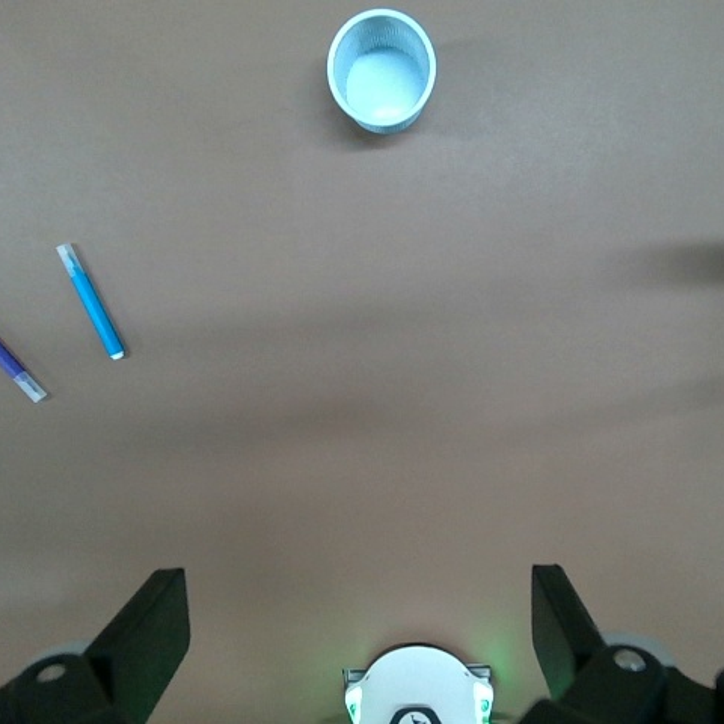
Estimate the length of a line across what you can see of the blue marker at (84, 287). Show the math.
Physical size ≈ 13.3 cm
Edges: (63, 245), (120, 358)
Size in pixels = √((120 - 63)² + (358 - 245)²) = 127 px
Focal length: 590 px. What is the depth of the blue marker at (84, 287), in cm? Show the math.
Distance from the camera = focal length · physical size / size in pixels = 590 · 13.3 / 127 = 61.8 cm
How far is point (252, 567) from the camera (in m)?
0.713
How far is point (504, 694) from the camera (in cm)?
74.9
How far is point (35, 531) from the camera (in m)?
0.709
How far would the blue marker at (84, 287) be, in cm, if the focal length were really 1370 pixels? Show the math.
Distance from the camera = focal length · physical size / size in pixels = 1370 · 13.3 / 127 = 143.5 cm
